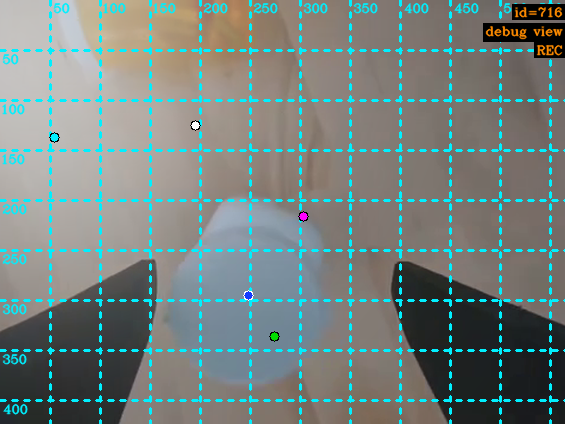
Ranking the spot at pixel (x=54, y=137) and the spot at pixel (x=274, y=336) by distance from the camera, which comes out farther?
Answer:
the spot at pixel (x=54, y=137)
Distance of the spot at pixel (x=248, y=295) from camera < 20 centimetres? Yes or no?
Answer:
yes
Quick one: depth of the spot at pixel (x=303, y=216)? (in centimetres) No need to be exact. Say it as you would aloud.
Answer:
eighteen centimetres
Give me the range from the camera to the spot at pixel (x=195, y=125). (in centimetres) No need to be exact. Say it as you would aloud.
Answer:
seventeen centimetres
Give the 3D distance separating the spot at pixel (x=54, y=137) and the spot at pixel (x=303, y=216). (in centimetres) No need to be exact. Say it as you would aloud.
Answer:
twelve centimetres
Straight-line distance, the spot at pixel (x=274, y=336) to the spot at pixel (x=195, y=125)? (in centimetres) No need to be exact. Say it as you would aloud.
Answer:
eleven centimetres
